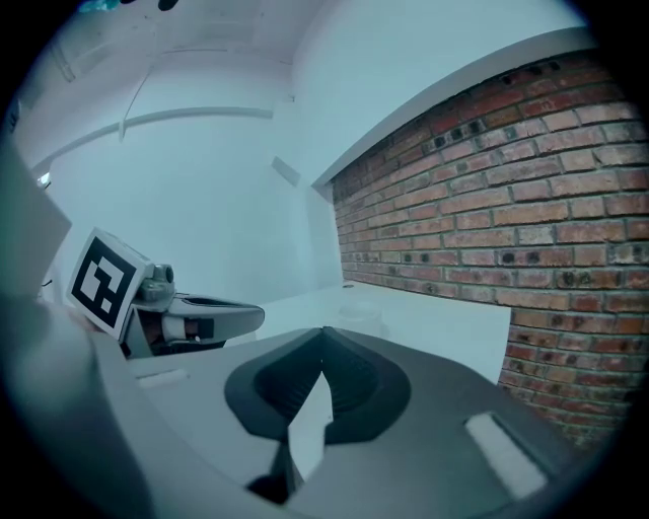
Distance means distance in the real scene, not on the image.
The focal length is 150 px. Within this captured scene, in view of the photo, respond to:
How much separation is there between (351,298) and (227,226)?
2.672ft

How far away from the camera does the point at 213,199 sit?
30.99 inches

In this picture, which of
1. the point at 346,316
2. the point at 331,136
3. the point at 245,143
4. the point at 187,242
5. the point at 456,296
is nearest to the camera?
the point at 346,316

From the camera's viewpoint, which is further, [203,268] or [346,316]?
[203,268]

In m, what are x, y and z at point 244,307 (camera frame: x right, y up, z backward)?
(-0.089, -0.056, -0.155)

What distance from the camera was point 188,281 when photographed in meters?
0.73

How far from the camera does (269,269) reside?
937 mm

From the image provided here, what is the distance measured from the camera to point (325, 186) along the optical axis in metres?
0.99

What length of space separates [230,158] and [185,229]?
21.33 inches

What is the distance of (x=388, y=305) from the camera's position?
0.52 meters

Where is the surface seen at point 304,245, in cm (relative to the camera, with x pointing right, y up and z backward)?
(-13.4, 7.8, -99.2)

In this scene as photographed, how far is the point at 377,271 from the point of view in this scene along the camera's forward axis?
0.75m

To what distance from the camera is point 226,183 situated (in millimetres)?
819

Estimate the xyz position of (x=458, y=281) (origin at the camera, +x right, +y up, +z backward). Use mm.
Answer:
(452, -80, -420)

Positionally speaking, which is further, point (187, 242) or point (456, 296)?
point (187, 242)

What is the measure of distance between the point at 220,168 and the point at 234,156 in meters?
0.13

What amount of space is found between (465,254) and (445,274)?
3.93 inches

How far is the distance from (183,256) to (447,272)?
51.09 inches

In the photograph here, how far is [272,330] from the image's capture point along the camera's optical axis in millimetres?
447

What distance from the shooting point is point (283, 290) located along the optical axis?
0.97 metres

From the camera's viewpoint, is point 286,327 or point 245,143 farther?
point 245,143

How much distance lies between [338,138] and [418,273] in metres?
0.71

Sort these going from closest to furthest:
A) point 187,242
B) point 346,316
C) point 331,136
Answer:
point 346,316, point 331,136, point 187,242
